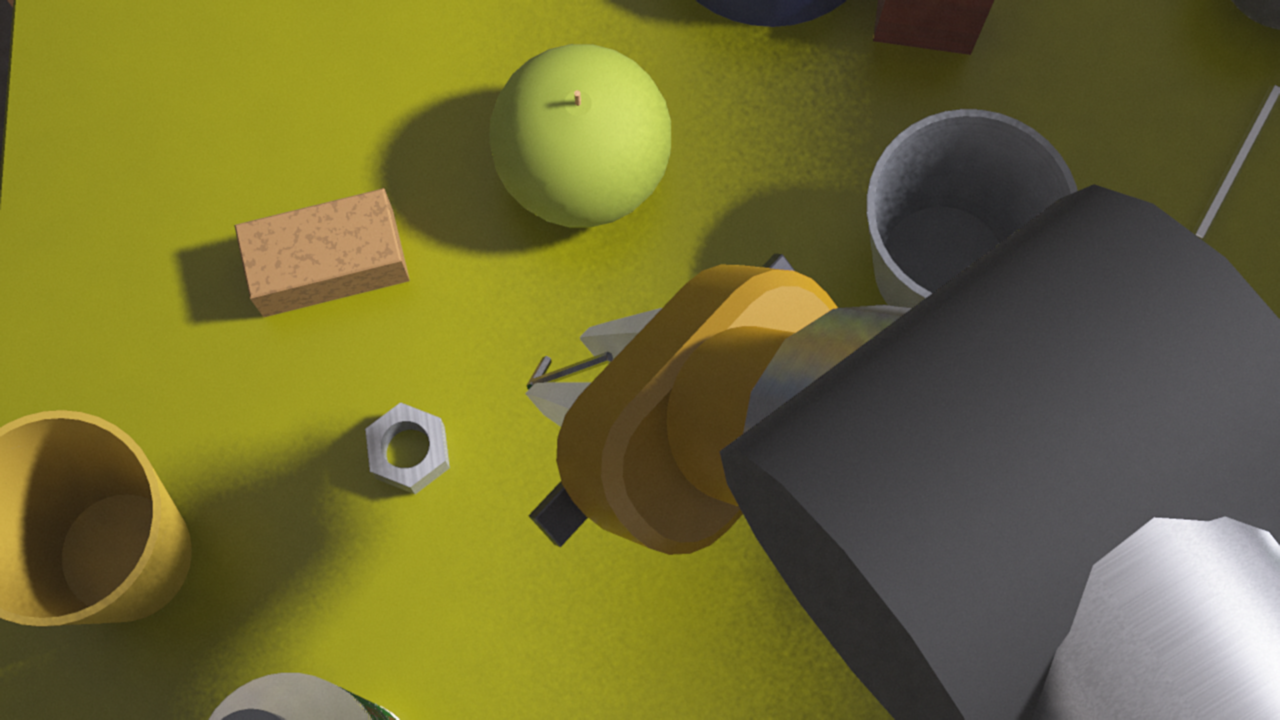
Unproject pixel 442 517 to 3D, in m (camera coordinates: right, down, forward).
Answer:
(-0.085, 0.068, 0.756)

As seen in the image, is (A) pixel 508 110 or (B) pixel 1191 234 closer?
(B) pixel 1191 234

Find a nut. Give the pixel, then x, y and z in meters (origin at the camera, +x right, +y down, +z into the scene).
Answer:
[398, 424], at (-0.103, 0.028, 0.753)

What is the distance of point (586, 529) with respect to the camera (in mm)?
755

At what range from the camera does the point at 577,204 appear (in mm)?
739

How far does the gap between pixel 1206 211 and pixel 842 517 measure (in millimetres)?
466

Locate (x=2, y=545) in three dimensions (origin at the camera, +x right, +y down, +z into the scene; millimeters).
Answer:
(-252, 73, 696)

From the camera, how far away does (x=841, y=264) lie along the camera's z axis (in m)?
0.786

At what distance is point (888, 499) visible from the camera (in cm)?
38.4

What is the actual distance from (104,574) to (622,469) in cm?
31.1

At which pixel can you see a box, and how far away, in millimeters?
(321, 253), 755 millimeters

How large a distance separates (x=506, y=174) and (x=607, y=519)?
23.7 cm

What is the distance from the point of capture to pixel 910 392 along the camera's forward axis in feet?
1.305

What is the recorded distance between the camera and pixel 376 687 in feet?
2.421

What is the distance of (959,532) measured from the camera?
0.381 metres

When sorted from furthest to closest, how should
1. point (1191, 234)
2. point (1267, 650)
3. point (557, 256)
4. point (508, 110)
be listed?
point (557, 256) > point (508, 110) > point (1191, 234) > point (1267, 650)

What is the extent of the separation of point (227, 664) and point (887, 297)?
12.70 inches

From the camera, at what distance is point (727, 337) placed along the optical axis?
0.535 metres

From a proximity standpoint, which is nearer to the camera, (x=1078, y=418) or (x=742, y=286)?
(x=1078, y=418)
